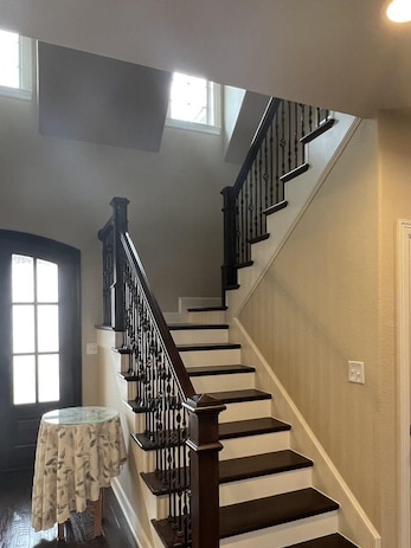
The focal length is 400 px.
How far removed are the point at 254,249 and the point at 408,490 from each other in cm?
215

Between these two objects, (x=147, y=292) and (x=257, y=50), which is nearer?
(x=257, y=50)

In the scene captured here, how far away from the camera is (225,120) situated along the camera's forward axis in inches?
212

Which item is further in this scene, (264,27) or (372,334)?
(372,334)

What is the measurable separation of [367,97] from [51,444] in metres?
2.80

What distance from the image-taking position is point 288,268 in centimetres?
304

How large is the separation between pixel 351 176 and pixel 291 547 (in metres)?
2.20

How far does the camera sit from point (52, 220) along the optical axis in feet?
14.5

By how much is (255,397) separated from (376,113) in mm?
2031

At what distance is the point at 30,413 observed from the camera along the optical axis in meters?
4.11

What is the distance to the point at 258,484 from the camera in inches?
93.2

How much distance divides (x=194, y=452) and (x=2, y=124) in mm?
4109

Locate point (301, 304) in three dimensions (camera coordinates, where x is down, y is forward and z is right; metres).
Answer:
(0.24, 2.84, 0.69)

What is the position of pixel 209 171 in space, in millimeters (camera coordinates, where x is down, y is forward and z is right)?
(-1242, 5213, 51)

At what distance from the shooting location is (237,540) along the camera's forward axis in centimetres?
203

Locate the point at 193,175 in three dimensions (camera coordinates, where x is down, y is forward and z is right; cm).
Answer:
(-116, 512, -14)

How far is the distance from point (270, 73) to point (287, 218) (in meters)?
1.24

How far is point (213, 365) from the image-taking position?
3.53 metres

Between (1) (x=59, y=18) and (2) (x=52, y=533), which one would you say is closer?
(1) (x=59, y=18)

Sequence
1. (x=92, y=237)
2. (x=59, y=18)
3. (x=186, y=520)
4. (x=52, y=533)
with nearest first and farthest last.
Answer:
1. (x=59, y=18)
2. (x=186, y=520)
3. (x=52, y=533)
4. (x=92, y=237)

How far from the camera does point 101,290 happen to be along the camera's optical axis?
450 cm

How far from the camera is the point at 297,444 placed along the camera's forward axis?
269cm

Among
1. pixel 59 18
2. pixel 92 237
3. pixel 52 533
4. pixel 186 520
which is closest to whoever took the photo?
pixel 59 18
